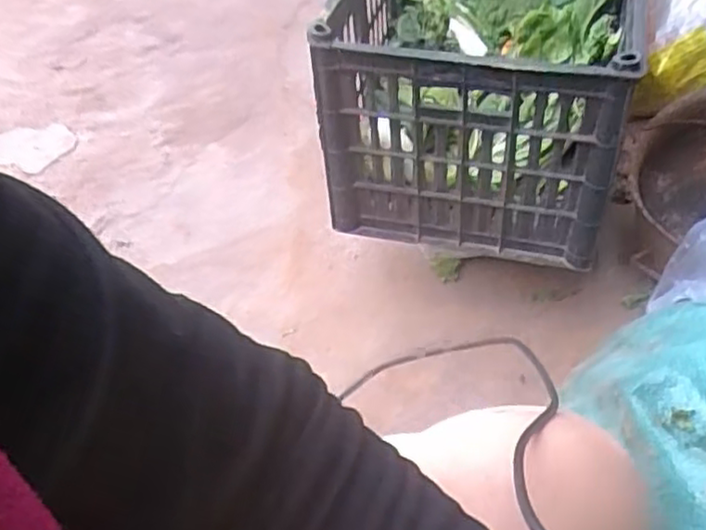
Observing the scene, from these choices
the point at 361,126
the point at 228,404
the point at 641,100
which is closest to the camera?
the point at 228,404

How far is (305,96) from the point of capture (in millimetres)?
1333

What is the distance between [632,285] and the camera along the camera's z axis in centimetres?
96.9

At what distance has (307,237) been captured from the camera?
118.0cm

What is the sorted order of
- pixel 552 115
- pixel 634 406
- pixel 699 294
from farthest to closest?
1. pixel 552 115
2. pixel 699 294
3. pixel 634 406

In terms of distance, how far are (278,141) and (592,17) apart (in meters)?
0.65

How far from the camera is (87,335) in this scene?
0.695 feet

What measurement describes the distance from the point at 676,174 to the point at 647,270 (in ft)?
0.64

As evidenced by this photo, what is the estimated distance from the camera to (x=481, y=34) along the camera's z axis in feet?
3.34

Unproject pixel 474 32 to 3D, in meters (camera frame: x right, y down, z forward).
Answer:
(0.181, -0.347, 1.004)

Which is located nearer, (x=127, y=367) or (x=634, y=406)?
(x=127, y=367)

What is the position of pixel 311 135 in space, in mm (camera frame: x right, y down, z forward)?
(-78, -243, 1291)

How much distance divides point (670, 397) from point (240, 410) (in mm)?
375

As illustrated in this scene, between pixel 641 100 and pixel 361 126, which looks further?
pixel 641 100

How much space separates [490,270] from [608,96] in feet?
1.38

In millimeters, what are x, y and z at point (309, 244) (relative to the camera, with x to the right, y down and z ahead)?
(-72, -35, 1153)

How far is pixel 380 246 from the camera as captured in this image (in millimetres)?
1070

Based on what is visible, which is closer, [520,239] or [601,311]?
[520,239]

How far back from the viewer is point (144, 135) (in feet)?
4.81

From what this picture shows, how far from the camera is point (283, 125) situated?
4.360 ft

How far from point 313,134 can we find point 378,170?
49.1 cm

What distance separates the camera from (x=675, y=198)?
0.96 metres

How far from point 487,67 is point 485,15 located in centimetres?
38.0
